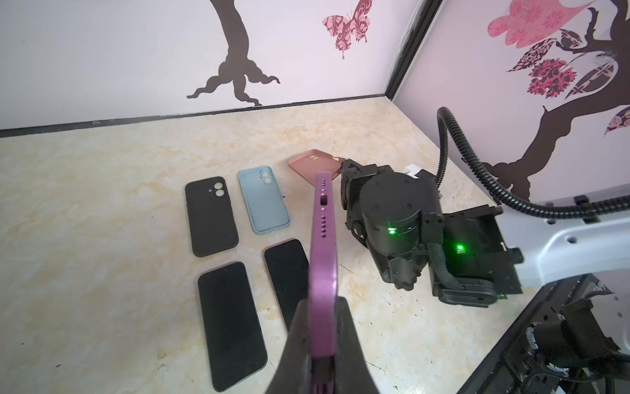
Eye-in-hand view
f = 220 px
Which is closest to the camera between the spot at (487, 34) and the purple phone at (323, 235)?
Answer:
the purple phone at (323, 235)
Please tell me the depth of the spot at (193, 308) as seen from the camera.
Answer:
32.5 centimeters
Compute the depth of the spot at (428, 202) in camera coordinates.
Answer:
18.8 centimeters
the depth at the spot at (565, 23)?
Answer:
50.0 centimeters
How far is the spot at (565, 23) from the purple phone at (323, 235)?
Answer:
79.2 centimeters
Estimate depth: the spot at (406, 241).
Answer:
20.4 centimeters
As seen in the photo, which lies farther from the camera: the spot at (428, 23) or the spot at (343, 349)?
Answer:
the spot at (428, 23)
